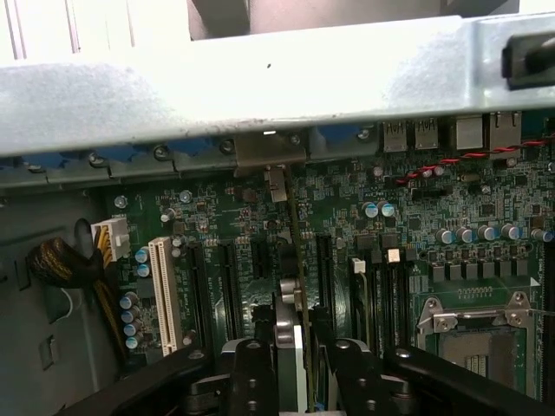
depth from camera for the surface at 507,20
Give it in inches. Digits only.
2.4
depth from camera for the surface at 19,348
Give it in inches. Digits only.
5.9
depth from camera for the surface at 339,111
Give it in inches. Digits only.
2.4
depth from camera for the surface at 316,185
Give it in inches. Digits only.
8.3
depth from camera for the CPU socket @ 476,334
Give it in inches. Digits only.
8.6
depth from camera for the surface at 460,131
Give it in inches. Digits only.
7.1
